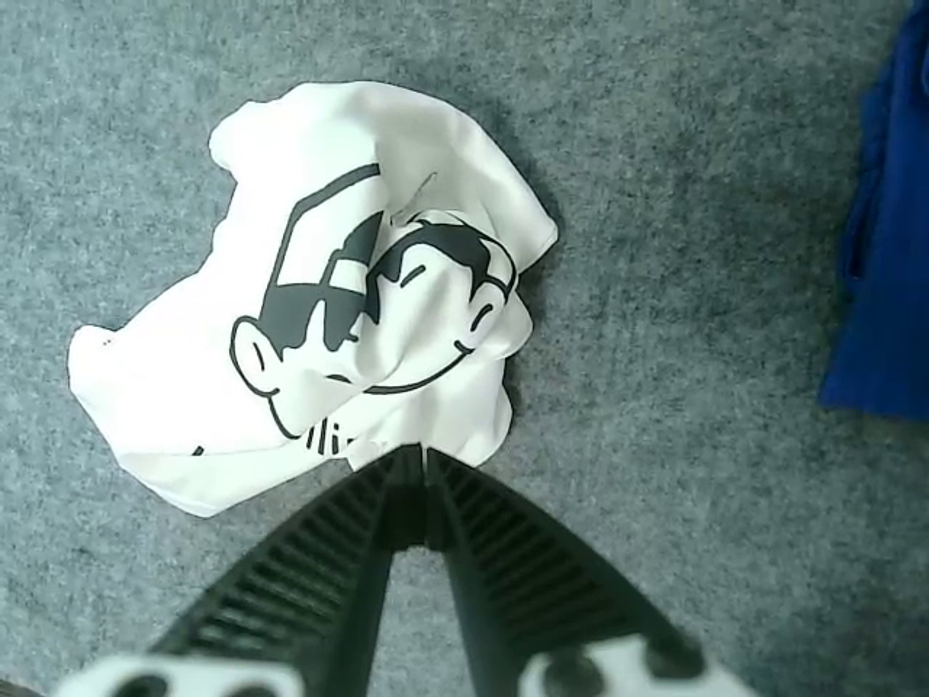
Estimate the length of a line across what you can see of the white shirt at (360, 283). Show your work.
Physical size ≈ 20.5 cm
Edge pixels: (201, 516), (473, 119)
Size in pixels = √((473 − 201)² + (516 − 119)²) = 481 px
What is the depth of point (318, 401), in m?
0.211
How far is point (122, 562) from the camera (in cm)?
31.1
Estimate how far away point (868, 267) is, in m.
0.232
